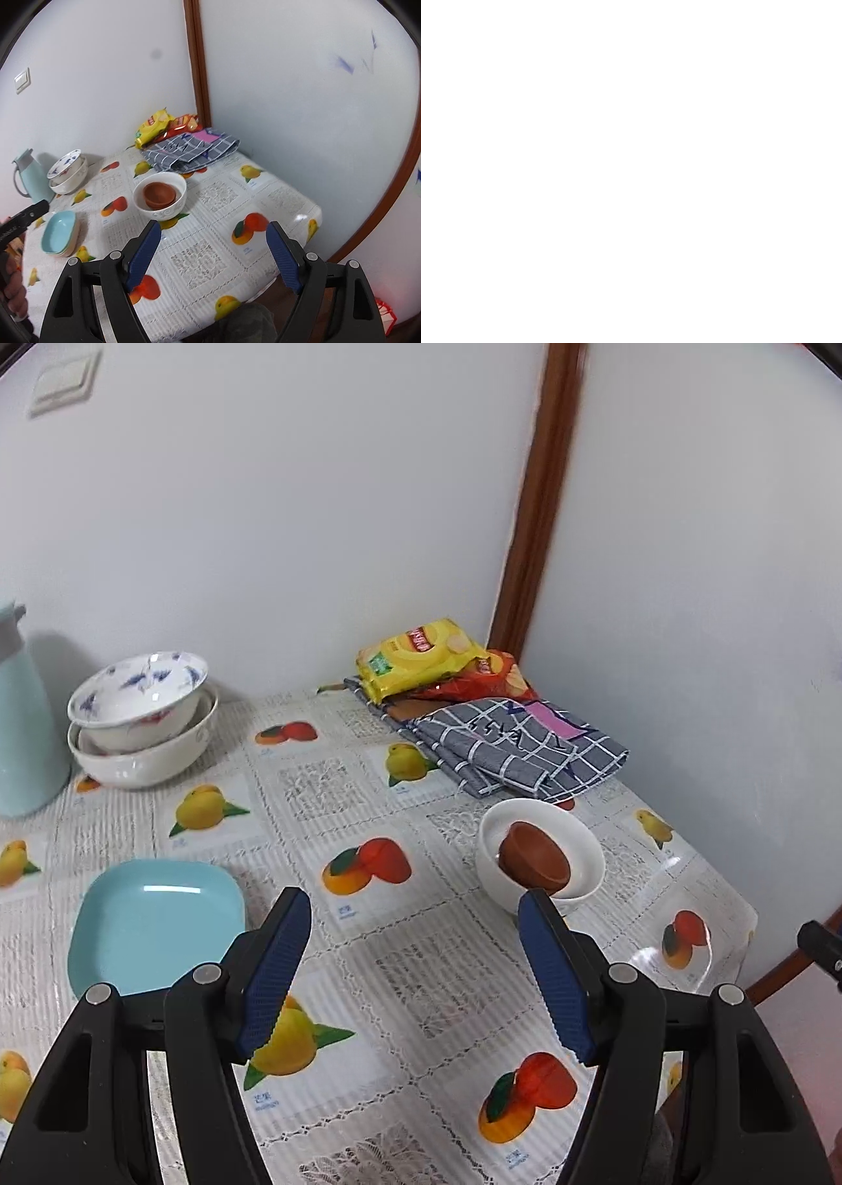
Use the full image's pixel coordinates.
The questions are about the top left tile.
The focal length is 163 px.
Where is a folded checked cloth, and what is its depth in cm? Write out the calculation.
Location: (192, 150)
Opposite edges: (151, 165), (234, 137)
Size in the image = √((234 - 151)² + (165 - 137)²) = 88 px
Real size ≈ 27.5 cm
Distance from the camera = focal length · real size / size in the image = 163 · 27.5 / 88 = 50.9 cm
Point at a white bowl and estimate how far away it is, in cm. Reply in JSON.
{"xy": [164, 214], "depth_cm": 29.8}
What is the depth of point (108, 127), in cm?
56.4
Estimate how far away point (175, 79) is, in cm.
63.8
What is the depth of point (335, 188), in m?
0.396
